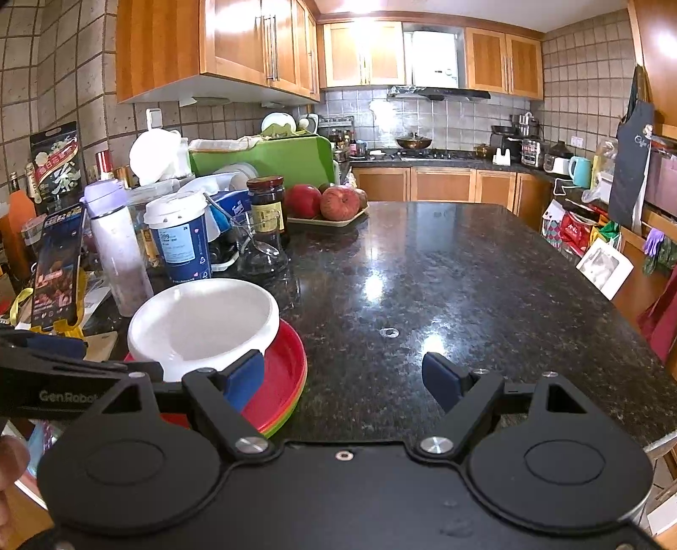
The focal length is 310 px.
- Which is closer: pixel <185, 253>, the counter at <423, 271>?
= pixel <185, 253>
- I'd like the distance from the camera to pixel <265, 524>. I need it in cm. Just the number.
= 3.6
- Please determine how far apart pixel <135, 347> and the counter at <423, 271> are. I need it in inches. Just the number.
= 15.9
